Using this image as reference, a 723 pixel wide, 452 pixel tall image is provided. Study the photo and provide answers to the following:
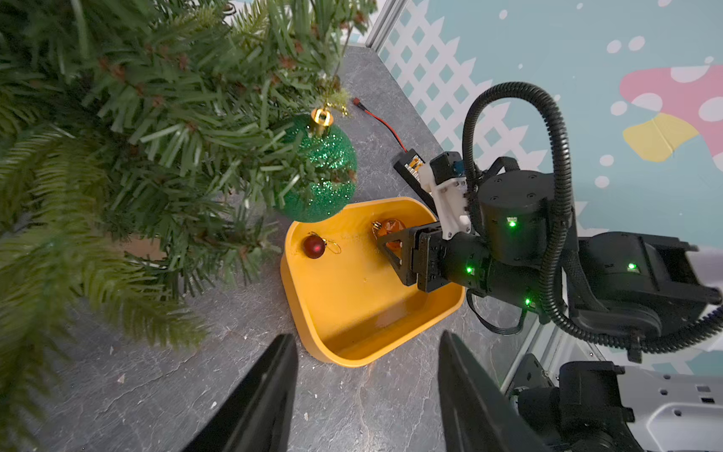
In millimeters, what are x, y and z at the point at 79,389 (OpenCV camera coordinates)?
(-217, 117, 223)

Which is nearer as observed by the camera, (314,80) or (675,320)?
(314,80)

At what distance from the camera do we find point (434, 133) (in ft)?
2.438

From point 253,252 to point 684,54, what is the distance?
65.9 centimetres

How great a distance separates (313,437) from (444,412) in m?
0.268

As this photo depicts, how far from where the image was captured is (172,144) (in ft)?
0.375

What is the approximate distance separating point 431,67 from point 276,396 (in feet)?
2.507

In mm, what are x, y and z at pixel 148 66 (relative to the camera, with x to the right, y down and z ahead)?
(-80, -56, 106)

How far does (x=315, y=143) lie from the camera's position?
138mm

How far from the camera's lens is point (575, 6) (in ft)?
1.578

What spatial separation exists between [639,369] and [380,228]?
334mm

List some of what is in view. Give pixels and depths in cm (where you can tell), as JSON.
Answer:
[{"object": "shiny orange-gold ball", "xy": [389, 228]}, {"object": "glittery green ornament", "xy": [323, 169], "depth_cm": 11.8}]

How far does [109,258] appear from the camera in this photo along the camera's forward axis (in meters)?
0.121

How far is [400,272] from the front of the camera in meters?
0.369

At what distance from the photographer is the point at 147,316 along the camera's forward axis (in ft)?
0.408

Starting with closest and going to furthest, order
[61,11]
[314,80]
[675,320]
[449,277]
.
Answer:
[61,11] → [314,80] → [675,320] → [449,277]

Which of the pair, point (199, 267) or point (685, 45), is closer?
point (199, 267)

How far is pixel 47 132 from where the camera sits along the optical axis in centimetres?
13.2
